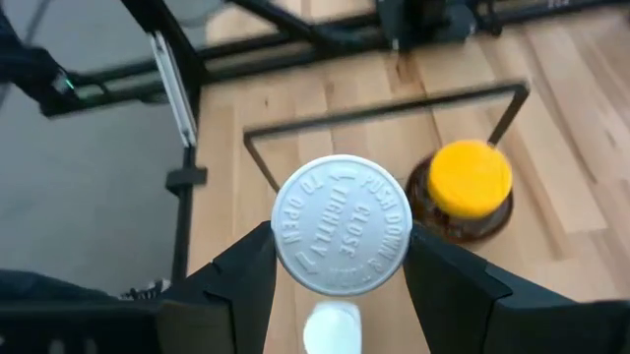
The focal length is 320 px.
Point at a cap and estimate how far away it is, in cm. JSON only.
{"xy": [342, 210], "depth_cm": 9.9}
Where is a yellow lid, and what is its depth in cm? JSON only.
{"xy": [469, 170], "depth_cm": 19.7}
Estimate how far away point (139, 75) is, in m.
0.540
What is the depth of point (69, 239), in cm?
141.9
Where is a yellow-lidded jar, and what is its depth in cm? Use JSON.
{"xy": [458, 191], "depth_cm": 19.3}
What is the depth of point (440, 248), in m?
0.083
